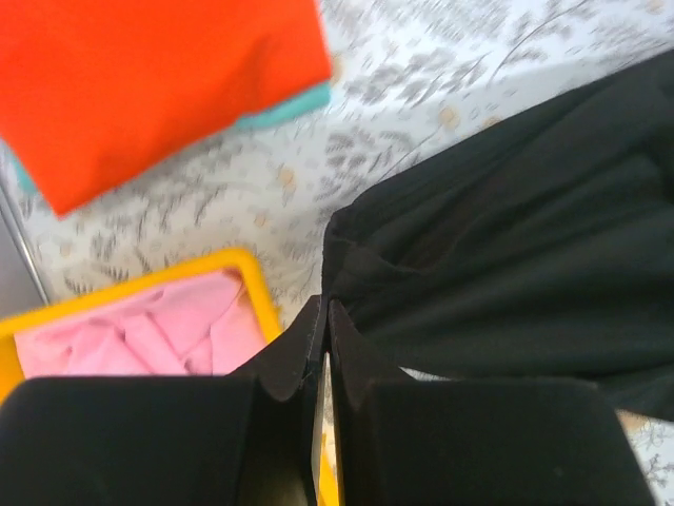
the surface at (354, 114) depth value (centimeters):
33.0
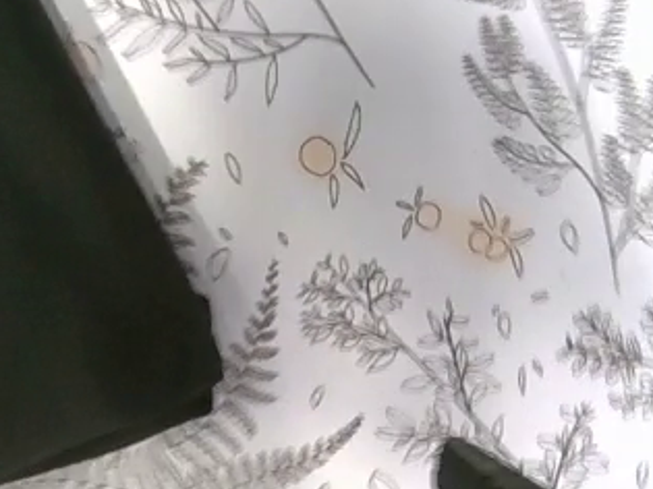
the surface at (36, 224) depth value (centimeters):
17.9
